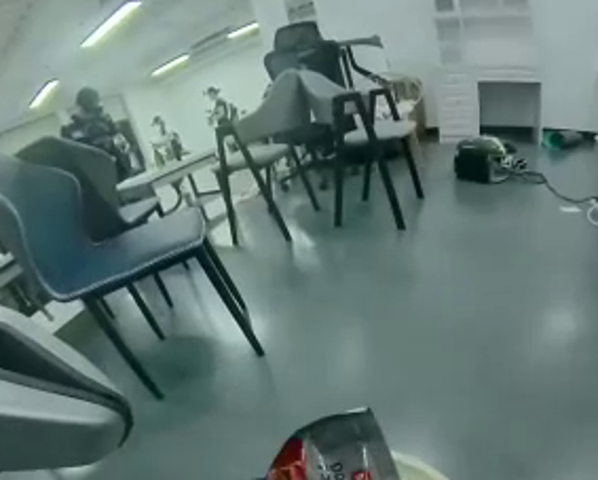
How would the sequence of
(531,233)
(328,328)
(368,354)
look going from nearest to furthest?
(368,354) → (328,328) → (531,233)

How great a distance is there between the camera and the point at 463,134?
10.637 feet

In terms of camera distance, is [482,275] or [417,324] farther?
[482,275]

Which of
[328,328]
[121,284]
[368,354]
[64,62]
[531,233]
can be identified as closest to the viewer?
[121,284]

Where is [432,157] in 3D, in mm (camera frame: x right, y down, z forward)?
(1191, -772, 2853)

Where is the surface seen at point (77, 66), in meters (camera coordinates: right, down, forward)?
(-3.332, -2.898, 4.266)

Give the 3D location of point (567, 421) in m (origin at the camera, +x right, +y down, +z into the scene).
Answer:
(0.634, 0.374, 0.536)

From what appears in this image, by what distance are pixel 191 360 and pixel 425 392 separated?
77.2cm

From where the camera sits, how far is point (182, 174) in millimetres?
2287

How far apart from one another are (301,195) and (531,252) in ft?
5.436

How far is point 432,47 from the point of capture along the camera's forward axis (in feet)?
11.097

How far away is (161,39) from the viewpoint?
4696mm

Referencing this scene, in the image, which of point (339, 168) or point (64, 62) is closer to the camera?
point (339, 168)

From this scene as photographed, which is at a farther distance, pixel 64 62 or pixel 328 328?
pixel 64 62

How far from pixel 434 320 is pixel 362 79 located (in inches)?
99.19

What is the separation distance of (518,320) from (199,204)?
2364 millimetres

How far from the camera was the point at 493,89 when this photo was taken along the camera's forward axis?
130.36 inches

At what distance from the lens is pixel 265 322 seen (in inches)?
44.46

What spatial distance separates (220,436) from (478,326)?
32.35 inches

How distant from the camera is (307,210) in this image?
2.154 metres

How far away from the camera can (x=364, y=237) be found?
159.5 centimetres

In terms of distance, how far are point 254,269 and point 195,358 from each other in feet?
1.991

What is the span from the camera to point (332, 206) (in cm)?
212.7
